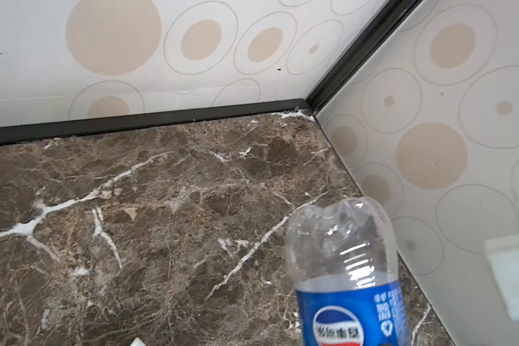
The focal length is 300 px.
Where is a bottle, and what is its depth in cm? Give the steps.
Pixel: (343, 266)
Opposite edges: (301, 320), (403, 303)
Apparent size = √((403 - 301)² + (320 - 303)²) = 103 px
True size ≈ 5.6 cm
Depth = focal length × true size / apparent size = 300 × 5.6 / 103 = 16.3 cm
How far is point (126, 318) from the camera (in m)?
0.30
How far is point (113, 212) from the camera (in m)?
0.34
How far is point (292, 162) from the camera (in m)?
0.50
